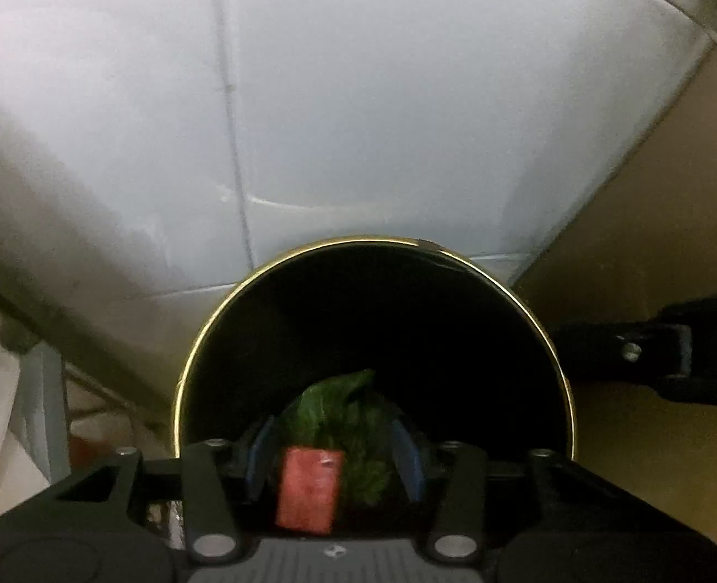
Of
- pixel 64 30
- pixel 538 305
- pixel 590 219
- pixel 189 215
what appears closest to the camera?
pixel 64 30

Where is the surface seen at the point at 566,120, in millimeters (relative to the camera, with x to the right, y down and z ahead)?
(108, -90, 180)

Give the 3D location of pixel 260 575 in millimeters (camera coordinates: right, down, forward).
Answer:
(-14, 42, 49)

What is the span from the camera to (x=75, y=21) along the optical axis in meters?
0.09

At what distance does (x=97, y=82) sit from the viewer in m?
0.11

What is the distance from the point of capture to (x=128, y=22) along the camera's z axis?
0.10 metres

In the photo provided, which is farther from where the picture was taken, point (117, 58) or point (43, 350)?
point (43, 350)

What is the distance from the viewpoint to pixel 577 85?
15.9 centimetres

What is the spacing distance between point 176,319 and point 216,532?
0.803 ft

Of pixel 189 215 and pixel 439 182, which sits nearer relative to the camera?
pixel 189 215

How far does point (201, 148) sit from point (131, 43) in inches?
2.31

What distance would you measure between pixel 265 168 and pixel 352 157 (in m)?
0.04

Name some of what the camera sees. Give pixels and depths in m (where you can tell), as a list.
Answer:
- tan panel (662, 211): 0.185 m
- crumpled green wrapper (337, 403)
- metal frame leg (45, 403): 0.182 m

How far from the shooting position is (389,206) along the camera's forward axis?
22.2cm

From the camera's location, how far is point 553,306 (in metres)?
0.30

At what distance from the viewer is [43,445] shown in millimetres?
165

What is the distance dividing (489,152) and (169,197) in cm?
15.9

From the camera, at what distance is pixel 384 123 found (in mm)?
169
